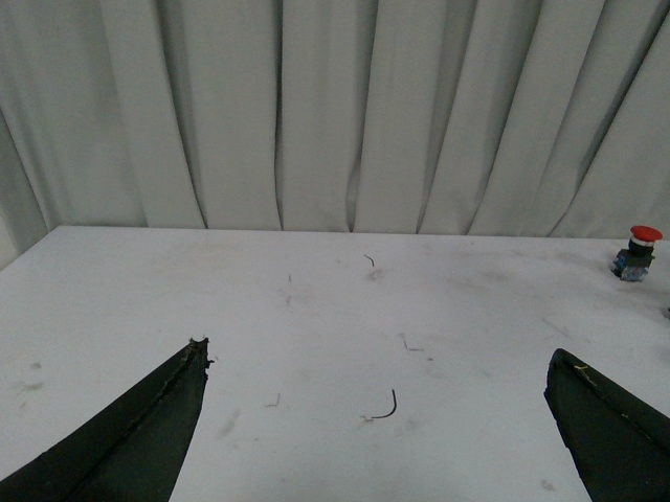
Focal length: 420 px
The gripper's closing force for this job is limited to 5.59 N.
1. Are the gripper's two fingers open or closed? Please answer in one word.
Open
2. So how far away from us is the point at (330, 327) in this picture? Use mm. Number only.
496
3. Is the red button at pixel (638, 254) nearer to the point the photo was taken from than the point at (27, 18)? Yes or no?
no
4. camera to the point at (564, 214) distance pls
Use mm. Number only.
680
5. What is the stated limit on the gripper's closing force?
The gripper's closing force is limited to 5.59 N.
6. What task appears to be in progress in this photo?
The task is not clear from the photo, as the gripper is holding nothing above a mostly empty table.
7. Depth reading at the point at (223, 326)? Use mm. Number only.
491
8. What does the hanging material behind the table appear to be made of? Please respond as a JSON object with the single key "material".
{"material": "fabric"}
